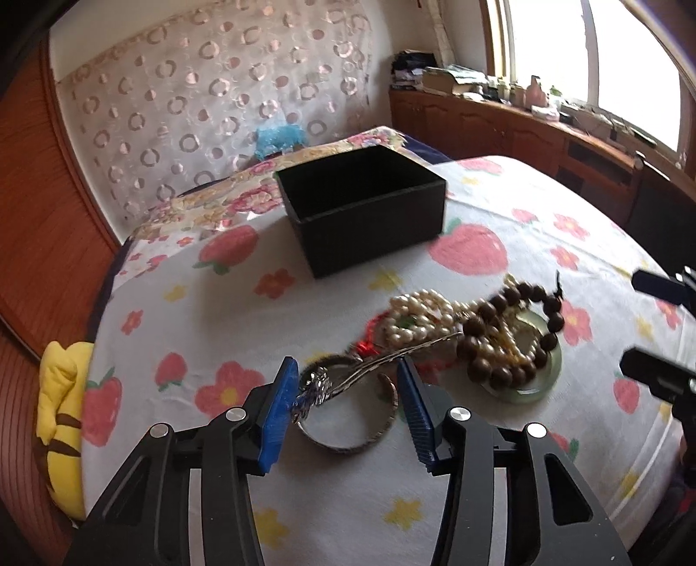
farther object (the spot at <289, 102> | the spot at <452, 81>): The spot at <289, 102>
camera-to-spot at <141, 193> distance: 1.462 m
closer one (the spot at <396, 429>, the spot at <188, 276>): The spot at <396, 429>
